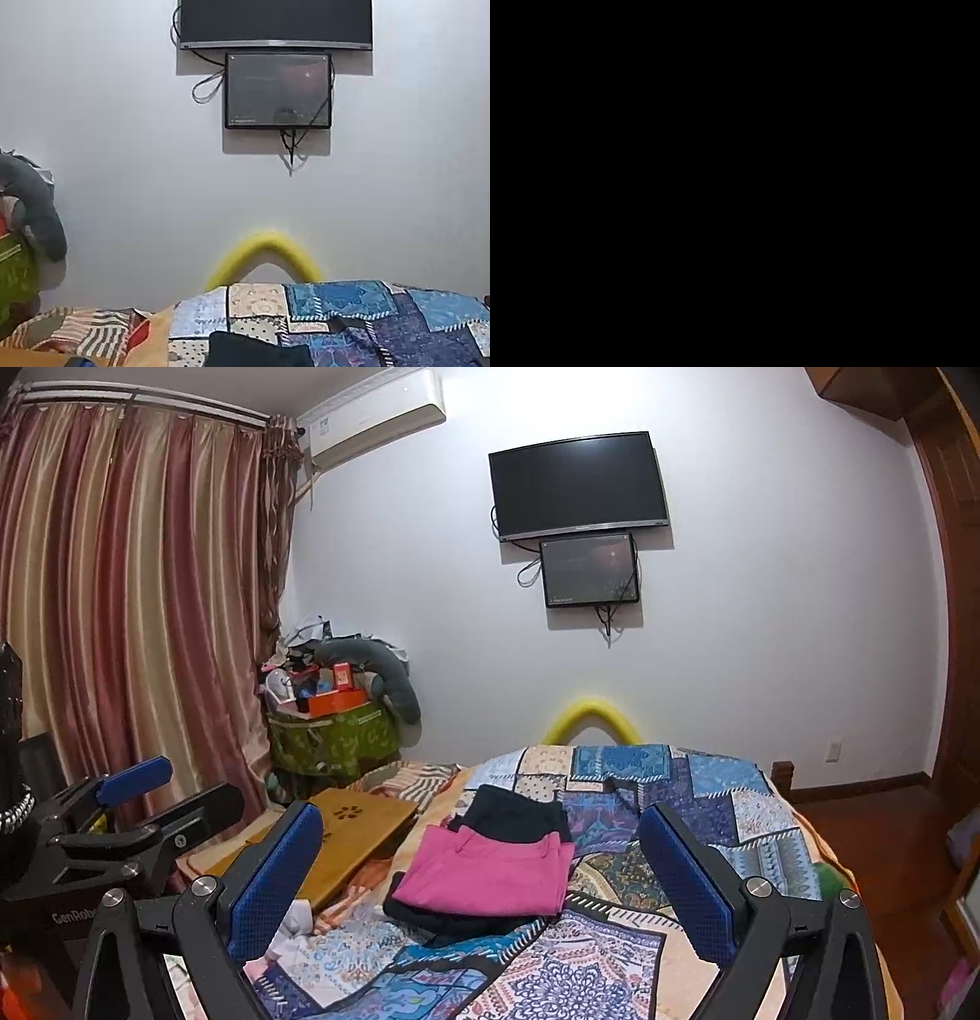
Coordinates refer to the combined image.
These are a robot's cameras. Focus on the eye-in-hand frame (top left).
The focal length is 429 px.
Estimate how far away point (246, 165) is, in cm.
164.6
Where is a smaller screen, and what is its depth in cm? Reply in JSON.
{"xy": [280, 89], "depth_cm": 150.8}
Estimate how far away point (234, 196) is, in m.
1.671
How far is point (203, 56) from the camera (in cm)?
153.0
